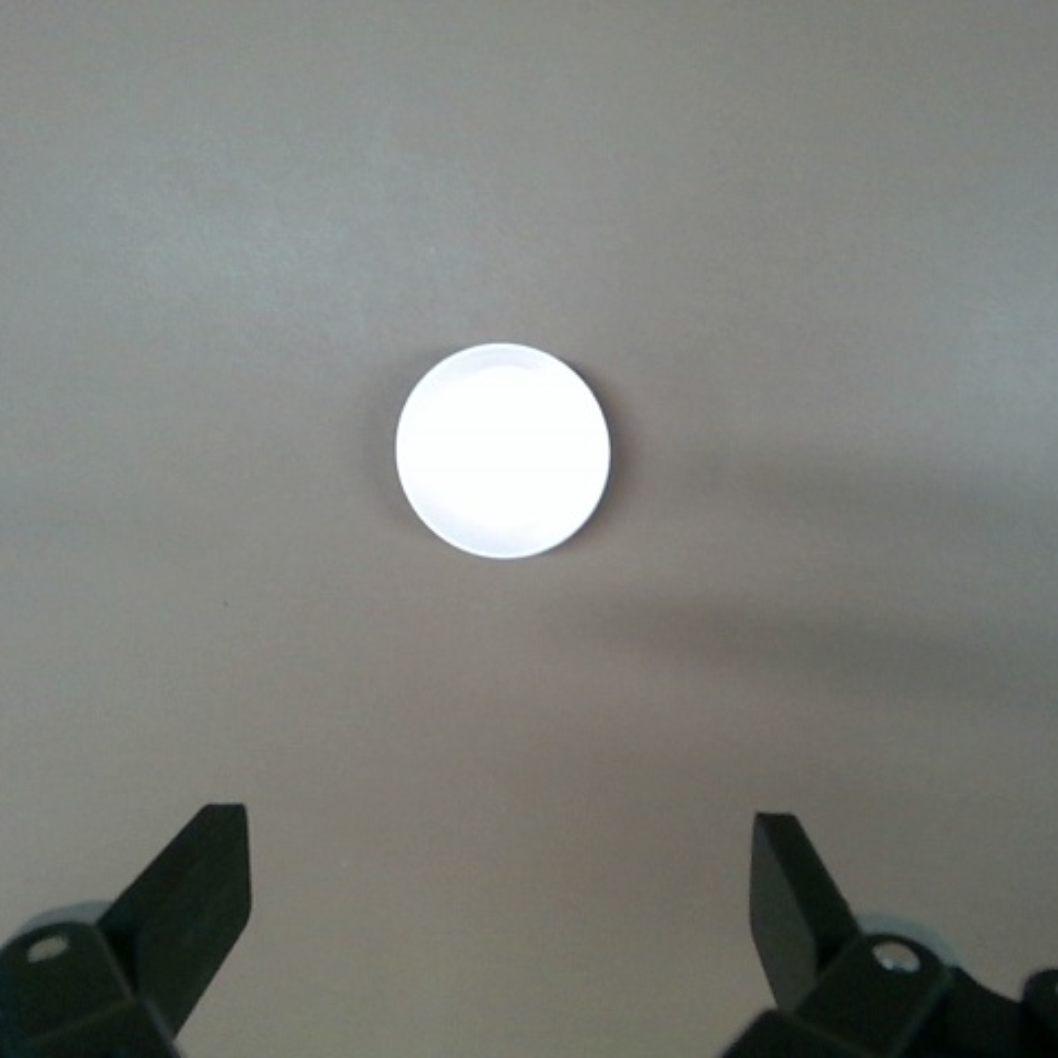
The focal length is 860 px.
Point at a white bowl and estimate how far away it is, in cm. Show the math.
Position in the image: (503, 450)
Endpoints: (395, 451), (611, 451)
Size in pixels = 611 - 395 = 216 px
Real size ≈ 12.3 cm
Distance = focal length × real size / size in pixels = 860 × 12.3 / 216 = 49.0 cm
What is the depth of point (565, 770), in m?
0.559
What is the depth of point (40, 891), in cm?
59.8
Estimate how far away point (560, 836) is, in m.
0.568
